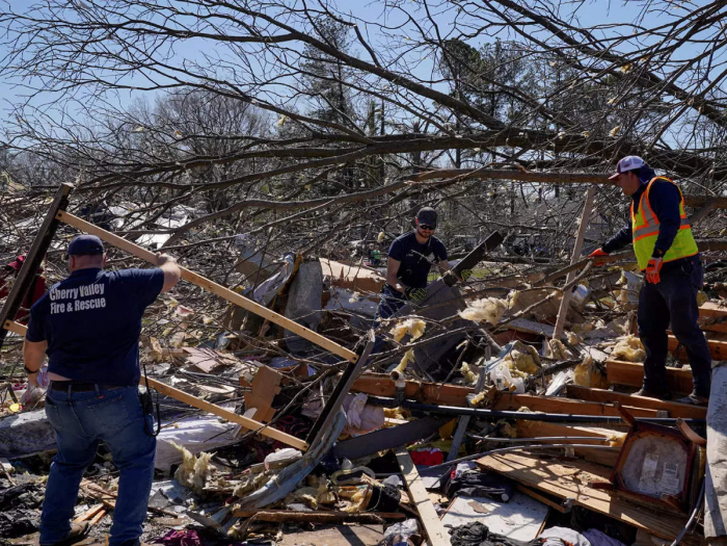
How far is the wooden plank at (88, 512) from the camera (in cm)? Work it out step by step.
Edge pixels: (77, 522), (103, 503)
Actual span ~ 20.0 cm
Apparent span = sqrt((103 - 77)**2 + (522 - 503)**2) = 32 px
Focal length ~ 620 px
Distance = focal length * actual span / apparent span = 620 * 20.0 / 32 = 387.5 cm
